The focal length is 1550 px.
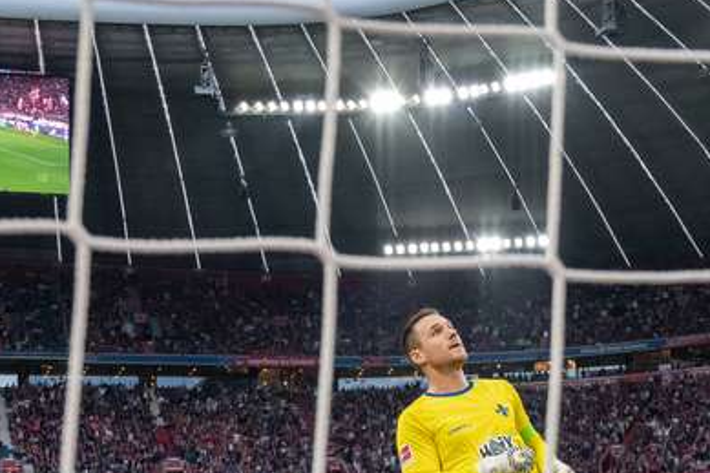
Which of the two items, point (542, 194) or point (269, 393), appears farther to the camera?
point (269, 393)

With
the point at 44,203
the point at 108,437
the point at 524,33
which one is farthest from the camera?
the point at 108,437

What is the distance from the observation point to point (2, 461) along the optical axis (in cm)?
3339

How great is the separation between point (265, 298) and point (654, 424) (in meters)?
9.80

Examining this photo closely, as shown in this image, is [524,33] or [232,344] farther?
[232,344]

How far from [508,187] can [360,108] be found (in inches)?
176

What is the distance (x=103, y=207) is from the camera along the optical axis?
32.3m

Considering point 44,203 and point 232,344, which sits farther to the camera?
point 232,344

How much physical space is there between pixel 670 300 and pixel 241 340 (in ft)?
33.4

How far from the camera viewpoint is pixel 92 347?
3611cm

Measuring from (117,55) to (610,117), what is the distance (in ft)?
28.5

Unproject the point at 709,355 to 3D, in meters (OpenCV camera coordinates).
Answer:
(8.17, 2.74, 35.54)

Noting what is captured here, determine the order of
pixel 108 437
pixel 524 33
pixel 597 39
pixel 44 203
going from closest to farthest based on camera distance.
pixel 524 33 → pixel 597 39 → pixel 44 203 → pixel 108 437

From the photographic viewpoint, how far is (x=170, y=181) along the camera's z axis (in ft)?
103

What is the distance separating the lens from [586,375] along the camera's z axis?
36994mm

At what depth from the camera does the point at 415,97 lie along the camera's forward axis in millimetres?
27442

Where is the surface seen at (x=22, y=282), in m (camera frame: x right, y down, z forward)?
(-7.70, 1.06, 36.46)

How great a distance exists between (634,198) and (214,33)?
1004 cm

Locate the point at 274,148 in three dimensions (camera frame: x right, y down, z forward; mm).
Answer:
(-1533, -1679, 29954)

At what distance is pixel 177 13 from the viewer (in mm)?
24735

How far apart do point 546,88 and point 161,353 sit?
13940mm

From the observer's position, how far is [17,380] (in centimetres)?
3627

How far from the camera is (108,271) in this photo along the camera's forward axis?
1468 inches
